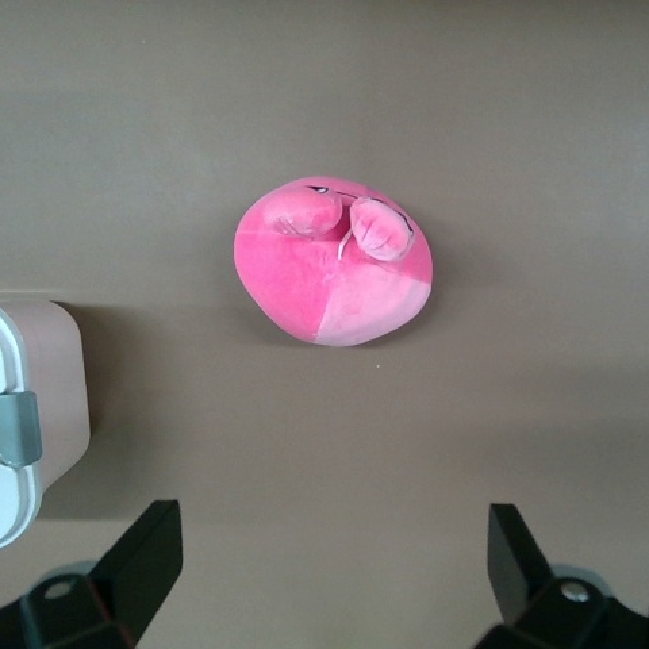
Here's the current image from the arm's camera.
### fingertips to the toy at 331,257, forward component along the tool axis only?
Something like 27.4cm.

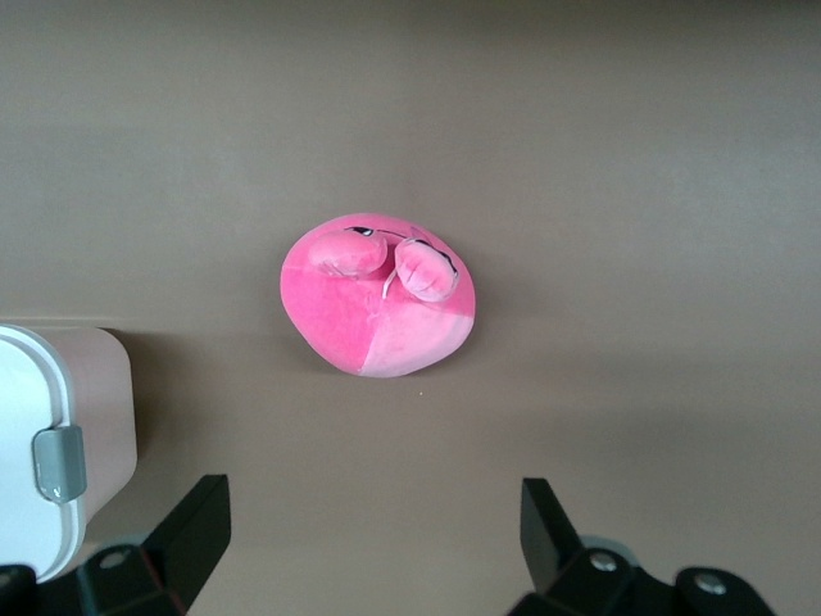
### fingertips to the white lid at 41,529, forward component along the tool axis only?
Something like 24.7cm.

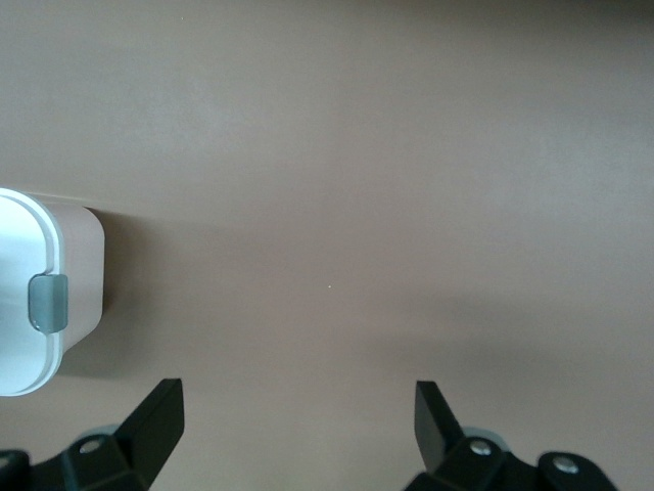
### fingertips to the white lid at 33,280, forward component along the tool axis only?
Something like 26.3cm.

